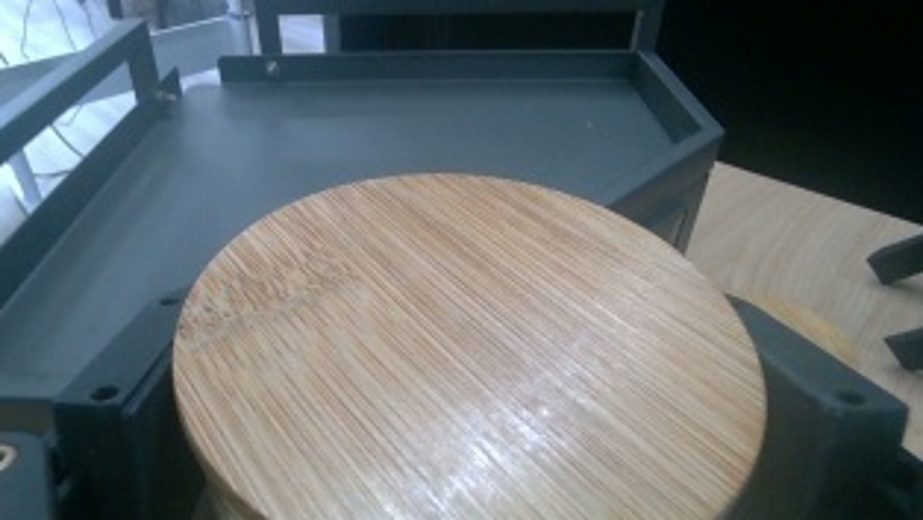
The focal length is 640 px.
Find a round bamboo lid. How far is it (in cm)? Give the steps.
Position in the image: (471, 371)
Edge pixels: (177, 403), (765, 403)
Span in pixels = 765 - 177 = 588 px
Physical span ≈ 6.0 cm
Depth = focal length × physical span / span in pixels = 640 × 6.0 / 588 = 6.5 cm
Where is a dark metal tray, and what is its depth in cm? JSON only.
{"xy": [354, 136], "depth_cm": 31.4}
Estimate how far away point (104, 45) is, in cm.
28.0
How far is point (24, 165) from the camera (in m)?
1.65
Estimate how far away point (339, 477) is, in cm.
5.8
